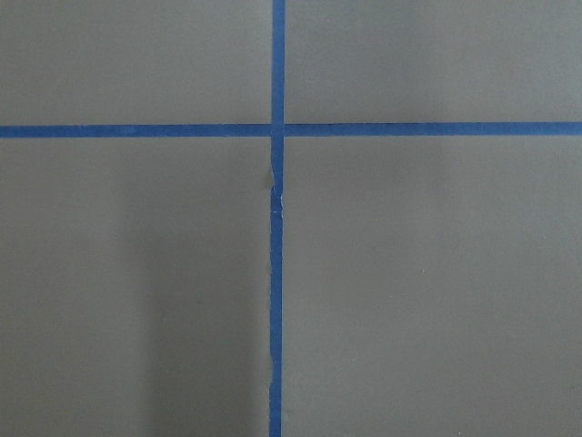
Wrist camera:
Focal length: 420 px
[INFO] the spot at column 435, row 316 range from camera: 33.5 centimeters
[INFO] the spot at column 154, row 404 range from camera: 34.8 centimeters
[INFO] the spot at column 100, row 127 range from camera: 34.3 centimeters
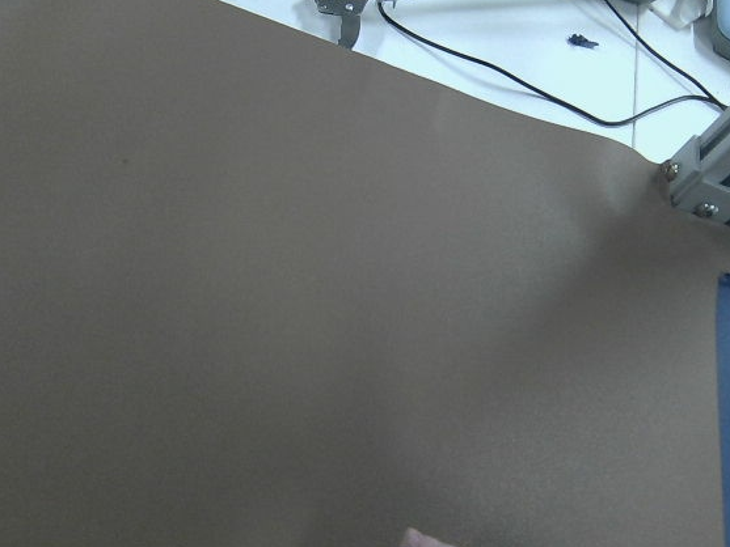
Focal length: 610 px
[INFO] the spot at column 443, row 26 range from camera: 51.7 centimeters
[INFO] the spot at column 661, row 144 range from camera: 49.8 centimeters
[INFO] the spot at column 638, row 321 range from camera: 27.1 centimeters
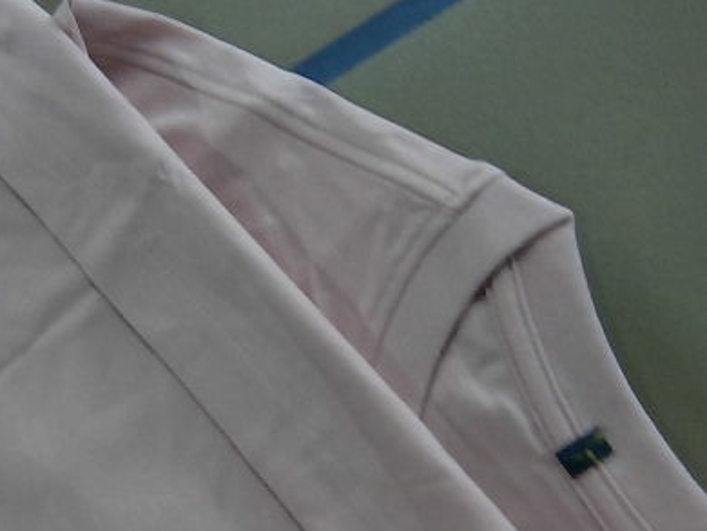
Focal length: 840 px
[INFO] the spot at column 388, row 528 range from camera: 21.1 centimeters
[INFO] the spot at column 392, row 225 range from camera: 23.2 centimeters
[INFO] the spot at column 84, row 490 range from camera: 22.9 centimeters
